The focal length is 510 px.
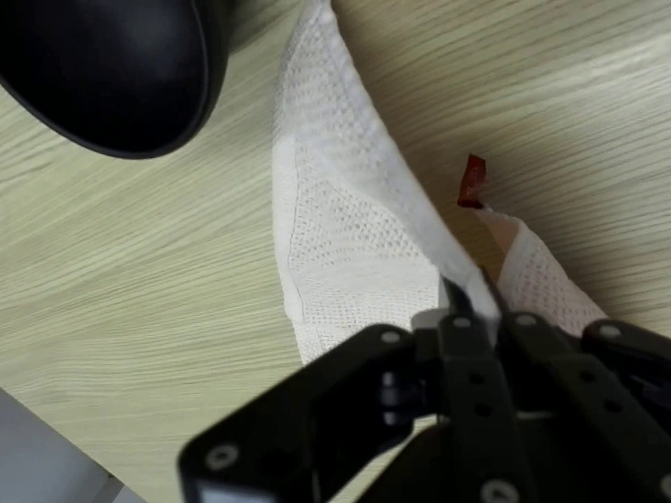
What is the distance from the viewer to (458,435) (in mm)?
80

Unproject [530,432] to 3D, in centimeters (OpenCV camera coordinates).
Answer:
(3.5, 3.3, 9.0)

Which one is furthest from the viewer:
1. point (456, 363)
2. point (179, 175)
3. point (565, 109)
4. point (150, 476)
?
point (150, 476)

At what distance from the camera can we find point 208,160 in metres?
0.31

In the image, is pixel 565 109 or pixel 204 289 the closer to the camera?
pixel 565 109

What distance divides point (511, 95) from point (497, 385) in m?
0.17

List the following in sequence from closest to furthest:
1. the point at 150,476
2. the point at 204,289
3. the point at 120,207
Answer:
the point at 120,207, the point at 204,289, the point at 150,476

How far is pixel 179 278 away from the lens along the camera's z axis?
40.1 centimetres

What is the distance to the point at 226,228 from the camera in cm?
34.7

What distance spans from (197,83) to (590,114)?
0.18 m

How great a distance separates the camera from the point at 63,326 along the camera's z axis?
0.52m

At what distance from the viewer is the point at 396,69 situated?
0.776ft

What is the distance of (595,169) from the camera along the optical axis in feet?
0.76

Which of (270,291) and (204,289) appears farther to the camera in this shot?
(204,289)

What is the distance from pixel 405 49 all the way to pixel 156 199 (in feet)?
0.67

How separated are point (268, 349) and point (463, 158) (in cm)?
24.1

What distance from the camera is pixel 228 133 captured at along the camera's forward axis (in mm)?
295

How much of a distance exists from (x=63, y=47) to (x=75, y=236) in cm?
19.5

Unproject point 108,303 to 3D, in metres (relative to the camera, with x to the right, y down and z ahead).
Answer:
(-0.195, 0.045, 0.458)

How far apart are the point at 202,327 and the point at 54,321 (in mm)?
178

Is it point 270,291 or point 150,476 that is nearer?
point 270,291

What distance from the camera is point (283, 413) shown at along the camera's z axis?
0.10 metres

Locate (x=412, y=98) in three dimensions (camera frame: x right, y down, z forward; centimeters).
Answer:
(3.7, -7.4, 24.3)
